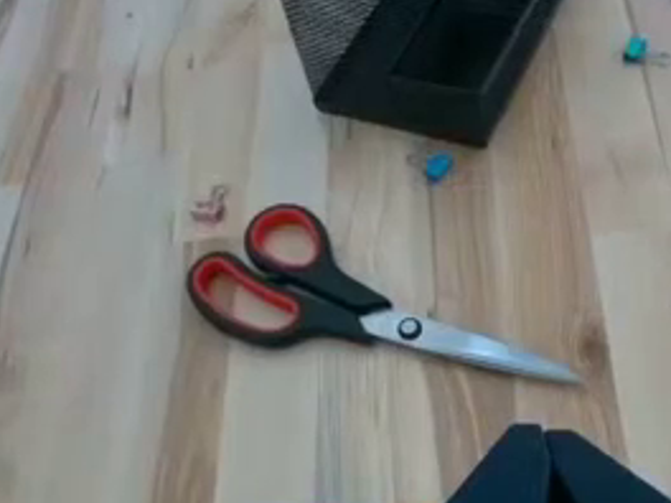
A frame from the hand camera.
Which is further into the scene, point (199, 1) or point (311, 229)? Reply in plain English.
Between point (199, 1) and point (311, 229), the one lying at greater depth is point (199, 1).
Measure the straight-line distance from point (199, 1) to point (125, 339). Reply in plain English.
Point (125, 339) lies at a distance from point (199, 1) of about 10.0 inches.
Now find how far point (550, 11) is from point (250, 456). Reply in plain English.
Going straight from point (250, 456) to point (550, 11) covers 12.0 inches.
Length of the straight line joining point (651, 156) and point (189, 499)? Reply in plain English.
In the real scene, point (651, 156) and point (189, 499) are separated by 10.9 inches, point to point.
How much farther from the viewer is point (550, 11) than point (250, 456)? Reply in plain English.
Measured from the camera, point (550, 11) sits behind point (250, 456) by 4.6 inches.
